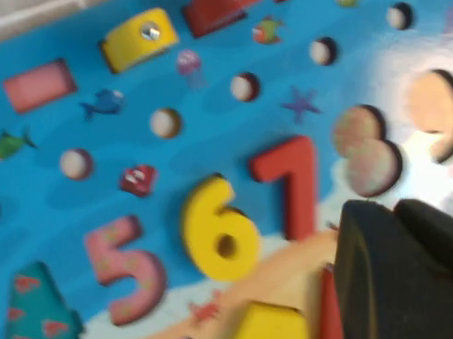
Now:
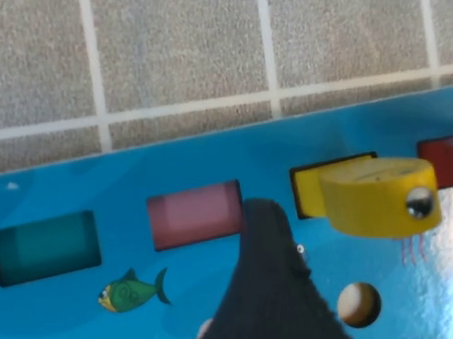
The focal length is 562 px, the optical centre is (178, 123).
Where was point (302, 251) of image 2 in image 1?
[119, 94]
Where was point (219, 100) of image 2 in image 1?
[40, 6]
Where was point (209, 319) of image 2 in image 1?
[65, 151]
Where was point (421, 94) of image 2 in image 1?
out of view
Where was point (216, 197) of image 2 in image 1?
[51, 71]
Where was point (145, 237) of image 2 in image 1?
[8, 106]
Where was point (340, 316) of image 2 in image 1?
[157, 133]
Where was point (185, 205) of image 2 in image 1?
[31, 80]
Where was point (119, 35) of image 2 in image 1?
out of view
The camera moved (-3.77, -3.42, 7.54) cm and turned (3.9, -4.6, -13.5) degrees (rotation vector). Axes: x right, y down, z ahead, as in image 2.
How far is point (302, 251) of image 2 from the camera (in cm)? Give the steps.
Same point in image 1: (119, 94)
Lens distortion: small
Without the rotation = (119, 94) rotated by (-3.9, 4.6, 13.5) degrees = (168, 124)
Disparity in x = 168 - 302 = -134 px
Pixels from centre = 168 - 178 = -10 px
Depth = (focal length × move right - pixels from centre × move ahead) / disparity = (562 × (-3.77) - (-10) × 7.54) / (-134) = (-2118.74 - (-75.4)) / (-134) = -2043.34 / (-134) = 15.2 cm
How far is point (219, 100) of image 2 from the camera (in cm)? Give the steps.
Same point in image 1: (40, 6)
Lens distortion: small
Without the rotation = (40, 6) rotated by (-3.9, 4.6, 13.5) degrees = (114, 24)
Disparity in x = 114 - 219 = -105 px
Pixels from centre = 114 - 178 = -64 px
Depth = (focal length × move right - pixels from centre × move ahead) / disparity = (562 × (-3.77) - (-64) × 7.54) / (-105) = (-2118.74 - (-482.56)) / (-105) = -1636.18 / (-105) = 15.6 cm
